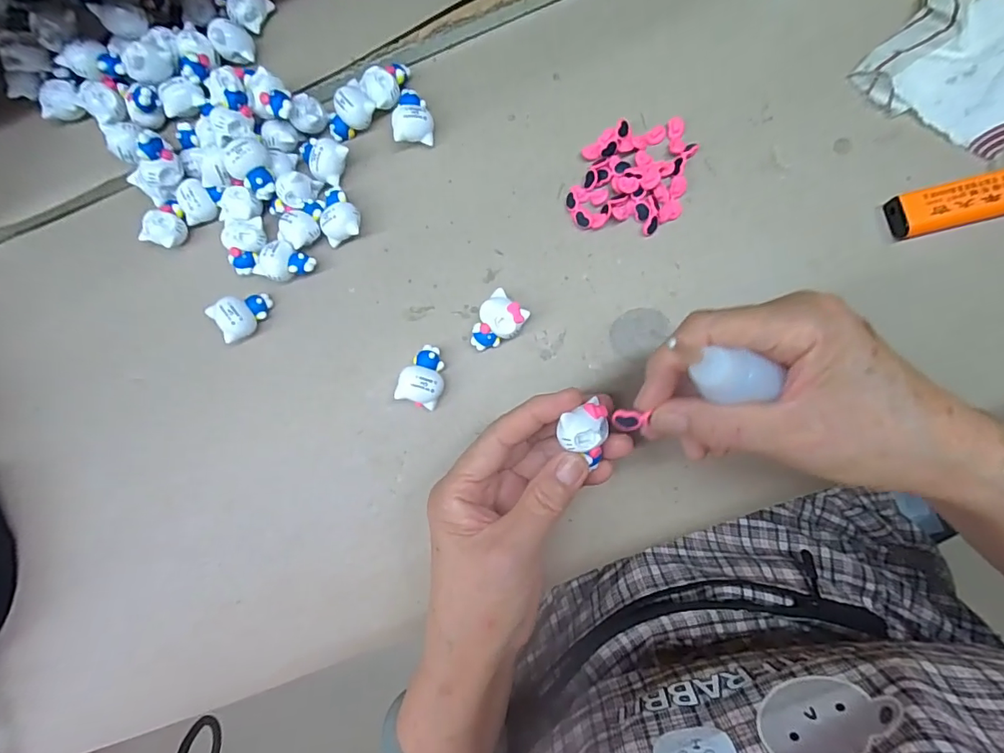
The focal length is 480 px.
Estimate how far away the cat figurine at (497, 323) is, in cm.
28.2
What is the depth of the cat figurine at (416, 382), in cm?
28.1
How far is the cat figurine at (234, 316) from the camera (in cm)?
30.0
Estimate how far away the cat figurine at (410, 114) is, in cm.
30.5
